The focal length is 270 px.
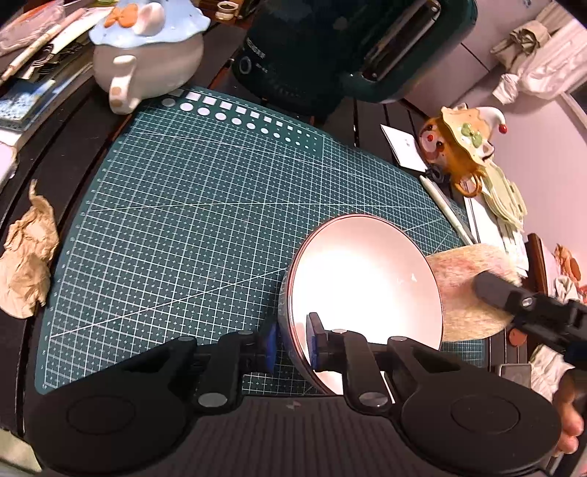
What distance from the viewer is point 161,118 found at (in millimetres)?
205

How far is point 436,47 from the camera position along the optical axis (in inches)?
6.07

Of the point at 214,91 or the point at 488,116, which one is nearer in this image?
the point at 214,91

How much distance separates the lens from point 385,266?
15.7 cm

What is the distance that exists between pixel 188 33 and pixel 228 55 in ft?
0.487

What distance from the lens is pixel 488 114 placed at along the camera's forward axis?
269mm

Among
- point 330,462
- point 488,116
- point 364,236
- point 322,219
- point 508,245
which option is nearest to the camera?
point 330,462

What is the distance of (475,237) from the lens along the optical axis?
0.356 m

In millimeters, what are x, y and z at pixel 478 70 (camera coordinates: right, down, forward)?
(1115, -1127, 1072)

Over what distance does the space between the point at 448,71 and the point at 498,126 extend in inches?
56.86

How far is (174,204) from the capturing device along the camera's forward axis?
187 millimetres

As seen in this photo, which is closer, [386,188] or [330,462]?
[330,462]

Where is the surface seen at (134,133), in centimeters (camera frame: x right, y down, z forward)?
(-13.8, -10.6, 18.9)

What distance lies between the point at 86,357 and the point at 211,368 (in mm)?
125

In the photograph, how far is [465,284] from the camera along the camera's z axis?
159mm

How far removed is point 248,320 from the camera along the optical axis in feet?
0.602

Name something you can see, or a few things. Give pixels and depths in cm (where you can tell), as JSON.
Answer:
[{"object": "dark green appliance", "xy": [330, 47], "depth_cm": 20.5}, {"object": "blue lid", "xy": [131, 35]}, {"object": "green gridded cutting mat", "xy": [190, 220], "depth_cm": 18.9}]

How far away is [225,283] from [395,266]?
0.113 m
